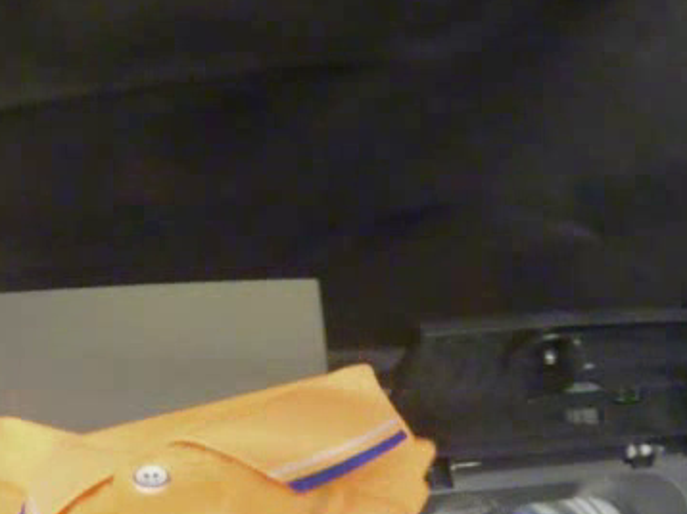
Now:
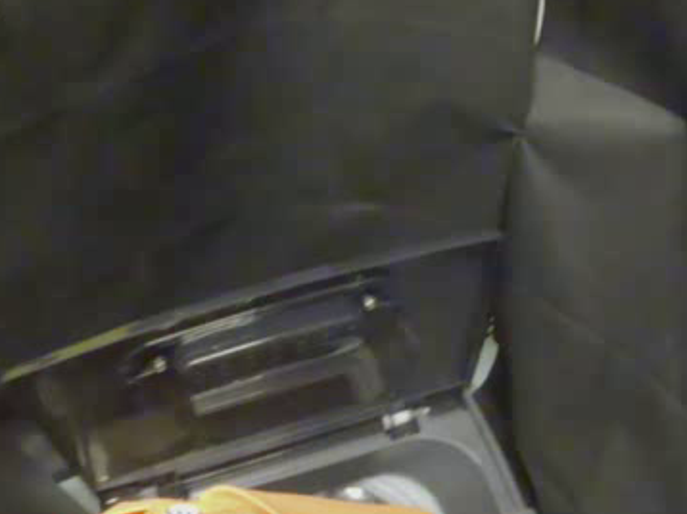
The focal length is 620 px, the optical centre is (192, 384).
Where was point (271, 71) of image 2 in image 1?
[575, 88]
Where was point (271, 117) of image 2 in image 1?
[556, 128]
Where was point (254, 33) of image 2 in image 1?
[578, 49]
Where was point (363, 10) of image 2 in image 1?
[666, 62]
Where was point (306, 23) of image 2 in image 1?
[620, 57]
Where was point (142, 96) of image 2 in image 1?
[462, 71]
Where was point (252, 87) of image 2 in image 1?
[555, 96]
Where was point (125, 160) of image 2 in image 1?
[418, 124]
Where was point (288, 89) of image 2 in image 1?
[581, 108]
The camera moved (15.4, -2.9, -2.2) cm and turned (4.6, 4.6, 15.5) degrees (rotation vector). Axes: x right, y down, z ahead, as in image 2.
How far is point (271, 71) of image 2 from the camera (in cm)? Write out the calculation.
Same point in image 1: (575, 88)
Lens distortion: too large to triangulate
Depth by eye ≈ 49.5 cm
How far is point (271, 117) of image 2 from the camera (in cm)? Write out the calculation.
Same point in image 1: (556, 128)
Lens distortion: too large to triangulate
Depth by eye ≈ 54.4 cm
